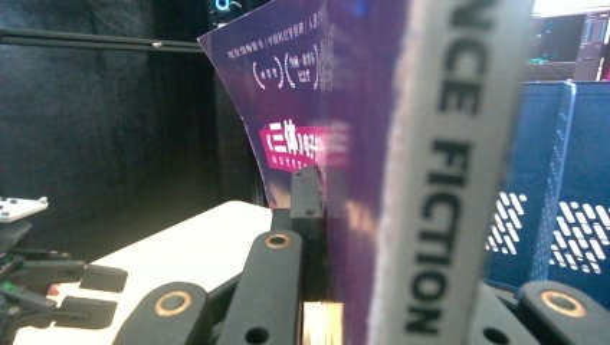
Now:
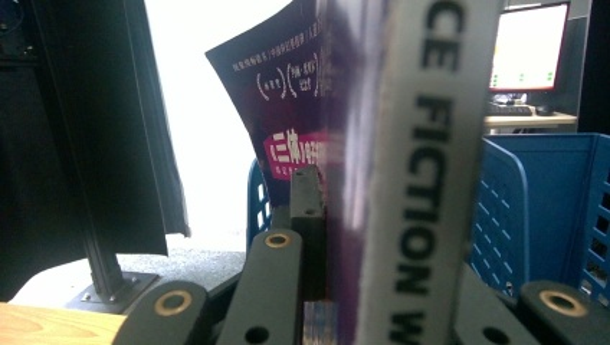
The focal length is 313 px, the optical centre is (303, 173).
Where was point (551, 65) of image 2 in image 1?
out of view
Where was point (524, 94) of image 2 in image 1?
out of view
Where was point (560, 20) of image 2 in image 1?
out of view
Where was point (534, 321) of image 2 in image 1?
on the gripper
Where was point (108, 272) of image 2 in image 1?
hidden
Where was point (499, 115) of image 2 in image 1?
out of view
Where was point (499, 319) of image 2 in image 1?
on the gripper
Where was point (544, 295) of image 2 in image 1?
on the gripper
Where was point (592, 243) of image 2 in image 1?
out of view
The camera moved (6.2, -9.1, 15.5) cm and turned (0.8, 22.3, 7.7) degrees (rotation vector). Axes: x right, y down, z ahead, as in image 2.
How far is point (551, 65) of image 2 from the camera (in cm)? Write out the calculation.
In image 1: out of view, so can't triangulate
Depth ≈ 135.2 cm
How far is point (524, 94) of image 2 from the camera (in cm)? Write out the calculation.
In image 1: out of view, so can't triangulate
Depth ≈ 145.0 cm
